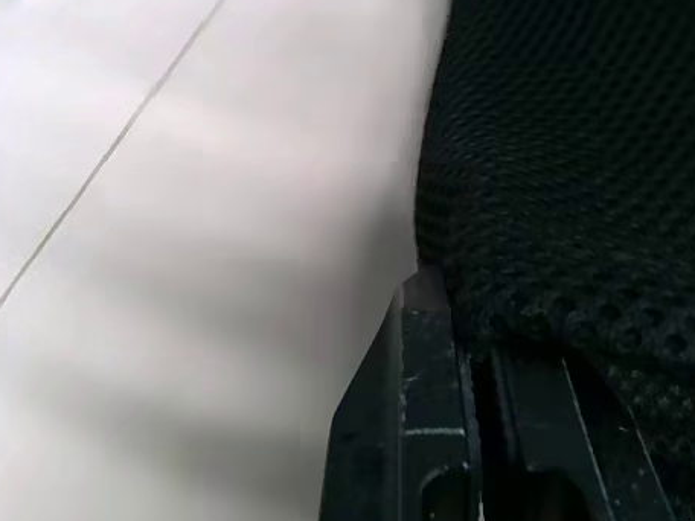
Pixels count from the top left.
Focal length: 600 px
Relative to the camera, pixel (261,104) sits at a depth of 16.9 centimetres.
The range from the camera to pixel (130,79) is 19.0 centimetres.
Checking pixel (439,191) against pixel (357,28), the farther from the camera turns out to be pixel (357,28).
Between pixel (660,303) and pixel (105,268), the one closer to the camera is pixel (660,303).
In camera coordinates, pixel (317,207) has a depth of 15.0 centimetres.
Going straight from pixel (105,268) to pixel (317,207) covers 6.1 centimetres.
